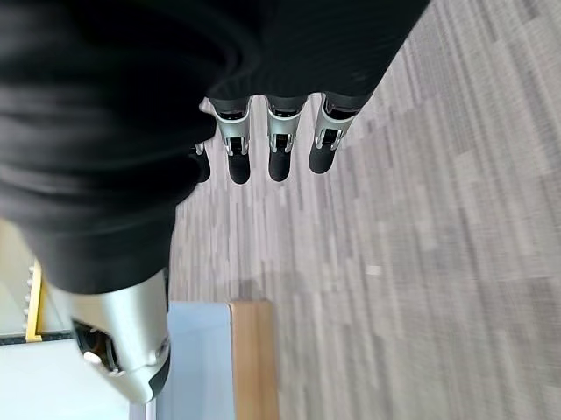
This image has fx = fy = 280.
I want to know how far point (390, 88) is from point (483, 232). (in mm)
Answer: 358
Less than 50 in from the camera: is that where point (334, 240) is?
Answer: yes
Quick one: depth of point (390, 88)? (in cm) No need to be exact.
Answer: 61
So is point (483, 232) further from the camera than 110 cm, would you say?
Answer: no
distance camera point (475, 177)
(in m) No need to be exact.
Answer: 0.47
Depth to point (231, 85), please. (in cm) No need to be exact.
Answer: 8
